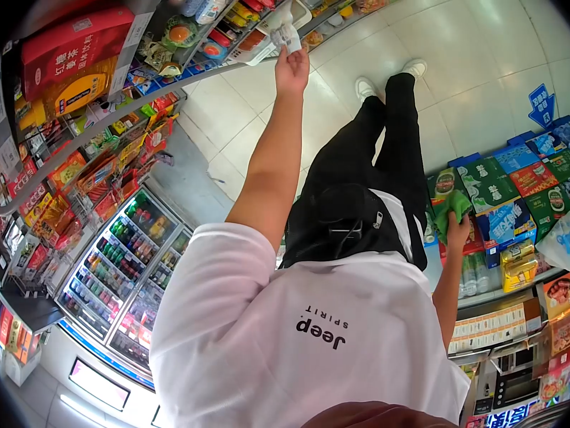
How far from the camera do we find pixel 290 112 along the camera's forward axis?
0.39 meters

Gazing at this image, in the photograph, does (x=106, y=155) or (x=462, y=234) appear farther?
(x=106, y=155)

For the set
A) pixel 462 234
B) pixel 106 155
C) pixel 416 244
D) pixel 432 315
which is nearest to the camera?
pixel 432 315

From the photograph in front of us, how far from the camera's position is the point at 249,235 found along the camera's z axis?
0.24 metres

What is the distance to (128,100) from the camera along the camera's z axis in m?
0.29

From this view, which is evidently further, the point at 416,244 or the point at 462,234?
the point at 462,234

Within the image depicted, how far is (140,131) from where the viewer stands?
3.615 ft

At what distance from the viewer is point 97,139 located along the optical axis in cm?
96.5

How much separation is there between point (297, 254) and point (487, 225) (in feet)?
2.79

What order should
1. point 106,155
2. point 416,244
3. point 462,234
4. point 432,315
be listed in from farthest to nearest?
point 106,155 → point 462,234 → point 416,244 → point 432,315

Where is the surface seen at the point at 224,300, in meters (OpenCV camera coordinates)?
(-0.055, 0.077, 0.180)

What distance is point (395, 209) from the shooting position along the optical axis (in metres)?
0.42

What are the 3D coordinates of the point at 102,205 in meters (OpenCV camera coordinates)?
(-1.228, -0.059, 1.088)

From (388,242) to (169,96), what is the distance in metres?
1.56

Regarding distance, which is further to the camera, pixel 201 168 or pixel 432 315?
pixel 201 168

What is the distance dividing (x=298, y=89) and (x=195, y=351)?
1.595 feet

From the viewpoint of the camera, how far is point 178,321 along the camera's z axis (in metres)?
0.15

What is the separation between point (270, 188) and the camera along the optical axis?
0.30m

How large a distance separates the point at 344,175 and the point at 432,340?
381mm

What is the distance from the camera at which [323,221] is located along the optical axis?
0.35m

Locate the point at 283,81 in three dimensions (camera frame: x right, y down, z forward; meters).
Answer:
(-0.006, -0.291, 0.417)

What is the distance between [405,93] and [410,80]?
0.356 ft

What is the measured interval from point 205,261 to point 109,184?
5.121 ft
